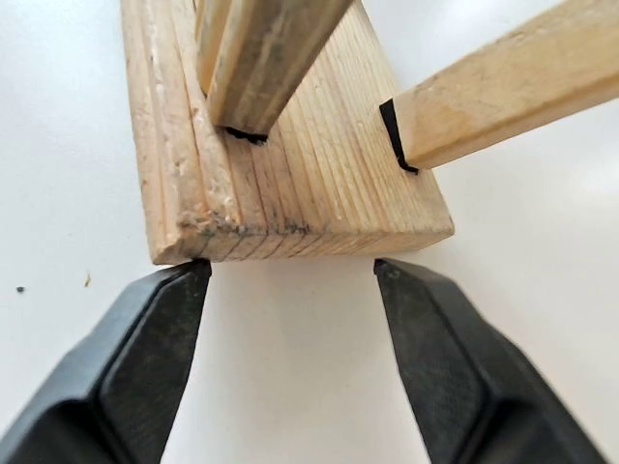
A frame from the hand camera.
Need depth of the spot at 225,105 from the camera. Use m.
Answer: Looks like 0.079 meters.
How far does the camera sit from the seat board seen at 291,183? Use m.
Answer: Approximately 0.093 meters.
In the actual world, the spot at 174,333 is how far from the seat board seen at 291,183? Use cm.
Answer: About 5.4 centimeters.
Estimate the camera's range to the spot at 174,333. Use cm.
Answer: Its depth is about 7.3 centimeters.
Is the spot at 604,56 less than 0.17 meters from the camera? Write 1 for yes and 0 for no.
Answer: 1
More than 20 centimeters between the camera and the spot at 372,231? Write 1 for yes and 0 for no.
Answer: 0
